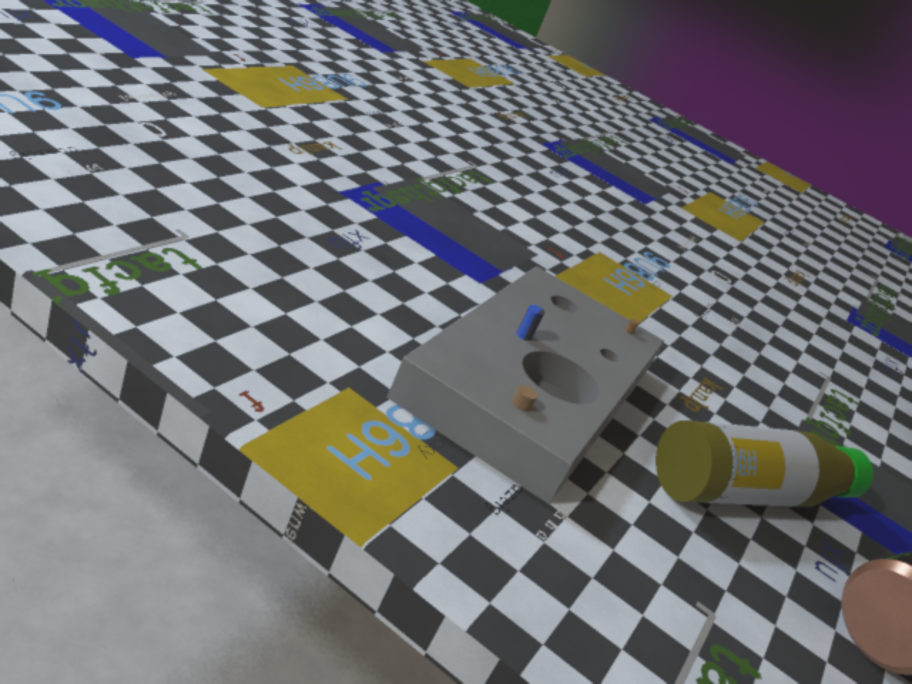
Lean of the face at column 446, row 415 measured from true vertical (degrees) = 0°
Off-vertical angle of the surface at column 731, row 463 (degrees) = 41°
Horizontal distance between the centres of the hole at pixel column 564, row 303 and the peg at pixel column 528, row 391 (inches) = 5.3 inches
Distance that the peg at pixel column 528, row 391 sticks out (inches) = 0.3 inches
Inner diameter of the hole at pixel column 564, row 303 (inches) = 0.7 inches
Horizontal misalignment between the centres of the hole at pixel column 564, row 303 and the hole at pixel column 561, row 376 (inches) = 3.6 inches
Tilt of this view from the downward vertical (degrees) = 61°
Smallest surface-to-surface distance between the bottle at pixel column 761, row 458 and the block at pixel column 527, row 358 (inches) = 1.1 inches
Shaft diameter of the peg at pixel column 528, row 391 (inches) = 0.4 inches
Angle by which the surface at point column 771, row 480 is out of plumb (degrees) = 20°
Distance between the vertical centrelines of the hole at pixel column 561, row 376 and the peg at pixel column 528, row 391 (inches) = 1.9 inches
